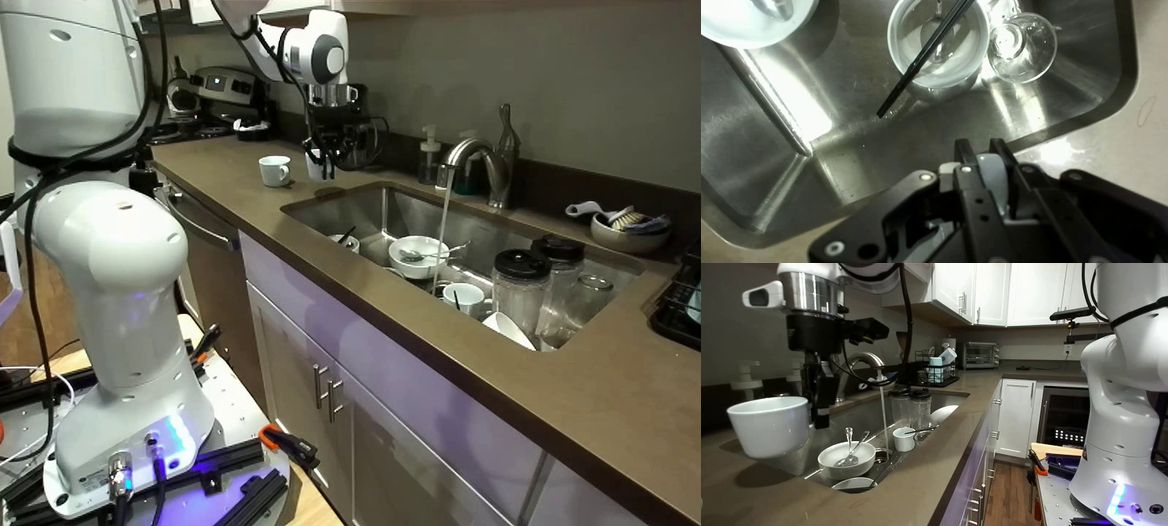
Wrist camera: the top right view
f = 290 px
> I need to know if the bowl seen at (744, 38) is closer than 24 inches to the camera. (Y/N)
Y
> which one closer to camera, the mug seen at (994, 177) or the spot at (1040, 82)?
the mug seen at (994, 177)
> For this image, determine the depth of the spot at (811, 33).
14.8 inches
